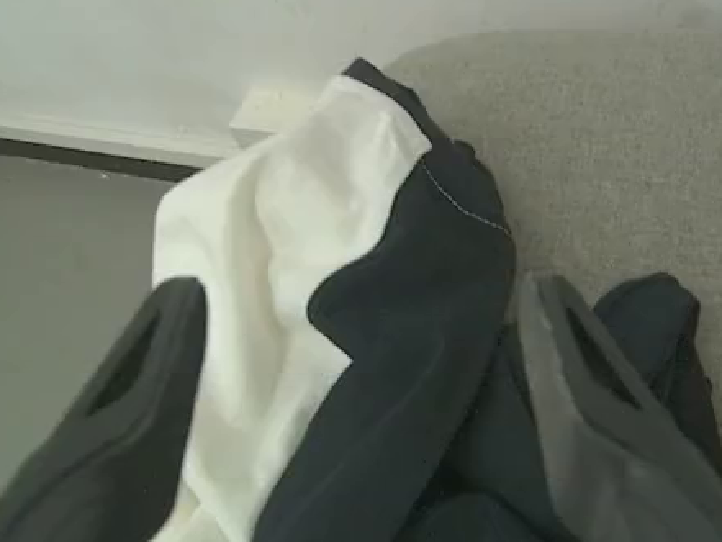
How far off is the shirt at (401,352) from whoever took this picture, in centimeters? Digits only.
26.6
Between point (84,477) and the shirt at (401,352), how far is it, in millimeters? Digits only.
195
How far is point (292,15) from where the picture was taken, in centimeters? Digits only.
62.9
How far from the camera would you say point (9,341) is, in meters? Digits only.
0.917
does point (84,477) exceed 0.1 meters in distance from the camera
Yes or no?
No
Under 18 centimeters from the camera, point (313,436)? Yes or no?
No
